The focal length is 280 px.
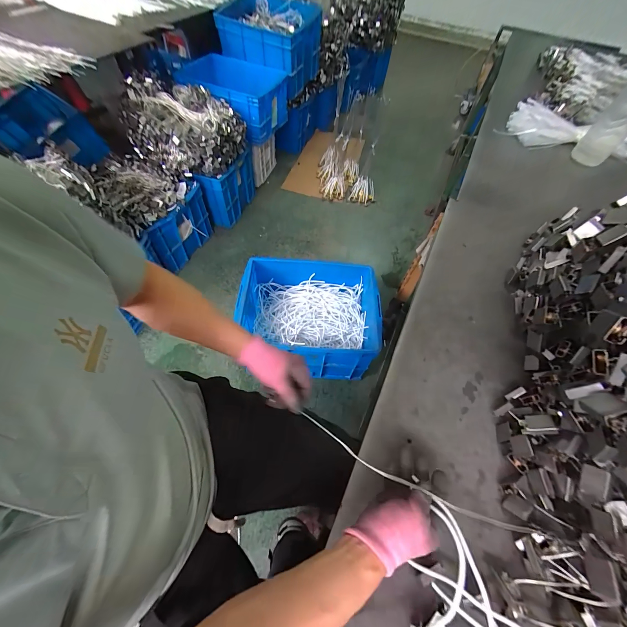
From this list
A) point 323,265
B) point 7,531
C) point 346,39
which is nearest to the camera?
point 7,531

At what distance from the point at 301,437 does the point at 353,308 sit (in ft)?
2.58

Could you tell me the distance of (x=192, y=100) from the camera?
141.0cm

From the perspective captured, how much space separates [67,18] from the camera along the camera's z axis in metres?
1.29

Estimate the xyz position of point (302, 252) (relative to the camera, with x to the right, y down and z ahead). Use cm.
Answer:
(-6.5, -36.3, 166.8)

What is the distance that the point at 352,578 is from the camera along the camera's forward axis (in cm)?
27.9

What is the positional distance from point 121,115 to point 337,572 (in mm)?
1814

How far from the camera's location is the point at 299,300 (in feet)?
4.06

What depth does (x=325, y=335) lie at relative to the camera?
119.9 centimetres

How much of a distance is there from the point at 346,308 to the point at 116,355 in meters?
1.05

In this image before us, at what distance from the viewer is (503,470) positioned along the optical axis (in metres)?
0.44

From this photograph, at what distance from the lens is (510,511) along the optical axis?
0.40m

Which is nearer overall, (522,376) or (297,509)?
(522,376)

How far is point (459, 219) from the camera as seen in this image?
0.74 metres

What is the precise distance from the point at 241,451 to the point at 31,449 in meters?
0.38

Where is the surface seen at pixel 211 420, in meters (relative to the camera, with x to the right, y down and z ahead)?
(-0.184, 0.193, 0.501)

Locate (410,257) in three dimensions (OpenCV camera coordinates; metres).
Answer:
(0.583, -0.339, 1.680)

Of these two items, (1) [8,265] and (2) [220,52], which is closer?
(1) [8,265]

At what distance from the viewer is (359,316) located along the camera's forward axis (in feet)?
3.95

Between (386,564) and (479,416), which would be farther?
(479,416)

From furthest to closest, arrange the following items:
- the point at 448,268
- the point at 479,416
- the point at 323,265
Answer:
the point at 323,265, the point at 448,268, the point at 479,416

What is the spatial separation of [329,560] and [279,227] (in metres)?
1.70

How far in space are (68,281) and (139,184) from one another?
141.8 cm
